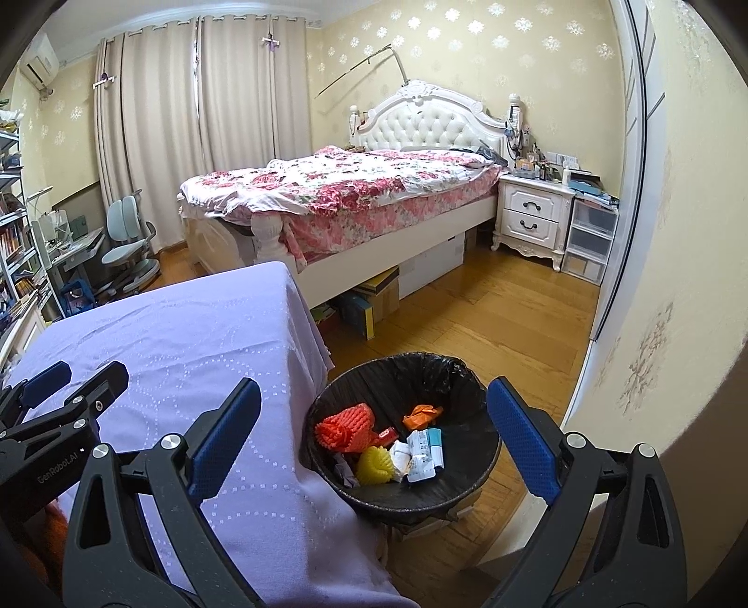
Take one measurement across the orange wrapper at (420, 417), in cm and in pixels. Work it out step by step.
True size ≈ 5.6 cm
Edge pixels: (407, 429), (433, 406)
Size in the image = sqrt((433 - 407)^2 + (429 - 406)^2) = 35 px
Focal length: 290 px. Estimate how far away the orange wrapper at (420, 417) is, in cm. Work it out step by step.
Depth = focal length * true size / size in the image = 290 * 5.6 / 35 = 46.4 cm
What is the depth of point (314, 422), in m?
0.377
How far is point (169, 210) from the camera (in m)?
2.255
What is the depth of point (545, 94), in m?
1.447
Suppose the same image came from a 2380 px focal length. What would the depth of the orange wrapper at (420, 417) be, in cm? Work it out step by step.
Depth = focal length * true size / size in the image = 2380 * 5.6 / 35 = 380.8 cm
